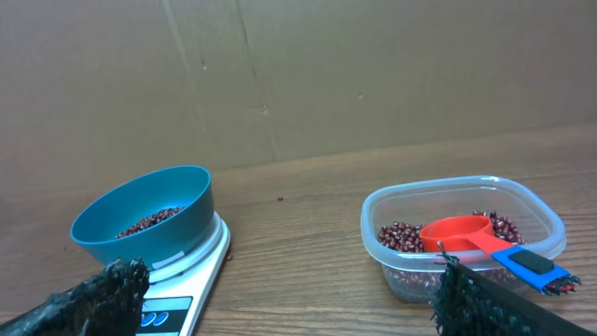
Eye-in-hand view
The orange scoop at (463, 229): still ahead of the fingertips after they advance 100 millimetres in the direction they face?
yep

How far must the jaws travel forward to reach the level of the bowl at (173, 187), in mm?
325

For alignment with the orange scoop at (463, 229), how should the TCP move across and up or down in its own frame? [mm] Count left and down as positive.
[-155, 99]

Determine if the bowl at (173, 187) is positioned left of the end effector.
yep

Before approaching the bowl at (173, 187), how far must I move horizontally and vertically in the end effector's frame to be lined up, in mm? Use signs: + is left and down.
[186, 144]

